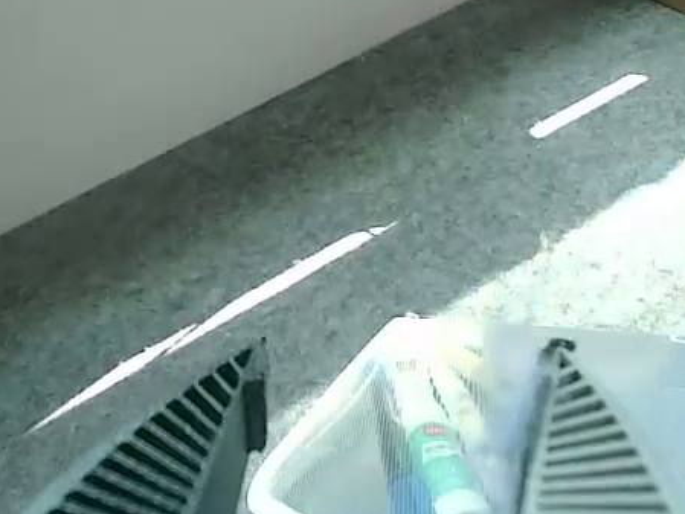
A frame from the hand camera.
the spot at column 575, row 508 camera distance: 0.089 m
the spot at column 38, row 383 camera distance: 0.373 m
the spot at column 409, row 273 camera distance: 0.393 m
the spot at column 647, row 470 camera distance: 0.094 m
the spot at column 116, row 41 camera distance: 0.426 m
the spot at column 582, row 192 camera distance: 0.417 m
